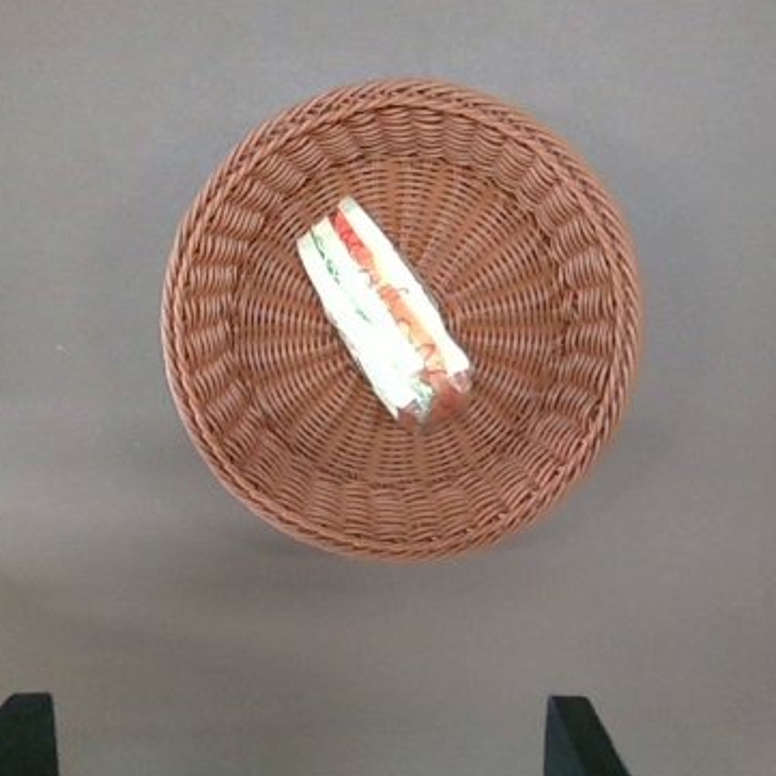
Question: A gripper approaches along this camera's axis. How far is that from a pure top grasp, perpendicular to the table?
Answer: 8 degrees

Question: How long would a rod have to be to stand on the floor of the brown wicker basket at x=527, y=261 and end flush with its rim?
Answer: 0.045 m

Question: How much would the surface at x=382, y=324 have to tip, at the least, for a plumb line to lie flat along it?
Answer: 49 degrees

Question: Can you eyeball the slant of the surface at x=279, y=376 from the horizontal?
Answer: 3 degrees

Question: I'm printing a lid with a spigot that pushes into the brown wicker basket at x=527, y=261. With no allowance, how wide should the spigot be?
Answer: 0.273 m

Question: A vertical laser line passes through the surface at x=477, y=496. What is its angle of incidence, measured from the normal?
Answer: 56 degrees

